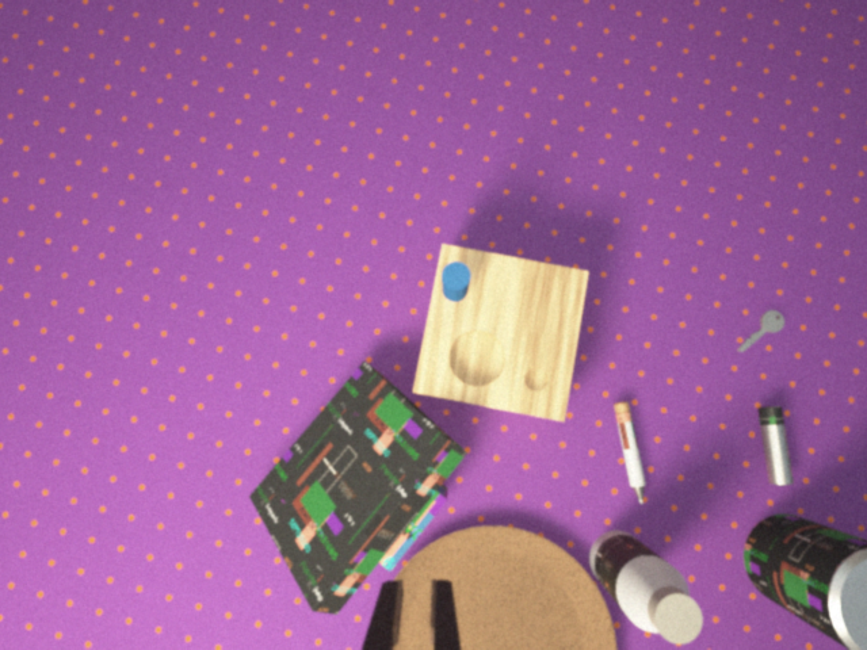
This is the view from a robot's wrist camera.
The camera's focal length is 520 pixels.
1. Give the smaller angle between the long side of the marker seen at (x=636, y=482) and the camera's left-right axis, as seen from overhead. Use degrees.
81 deg
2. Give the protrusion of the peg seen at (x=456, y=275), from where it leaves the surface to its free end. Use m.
0.049 m
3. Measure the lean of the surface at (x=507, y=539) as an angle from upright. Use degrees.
65 deg
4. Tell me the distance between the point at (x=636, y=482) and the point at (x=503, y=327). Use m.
0.180 m
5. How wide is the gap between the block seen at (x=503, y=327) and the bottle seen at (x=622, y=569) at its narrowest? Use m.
0.108 m
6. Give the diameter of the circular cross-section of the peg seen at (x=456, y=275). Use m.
0.021 m
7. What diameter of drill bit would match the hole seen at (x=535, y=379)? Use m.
0.019 m
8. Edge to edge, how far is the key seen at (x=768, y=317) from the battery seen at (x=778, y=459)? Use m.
0.051 m
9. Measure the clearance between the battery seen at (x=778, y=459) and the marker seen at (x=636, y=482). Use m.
0.107 m
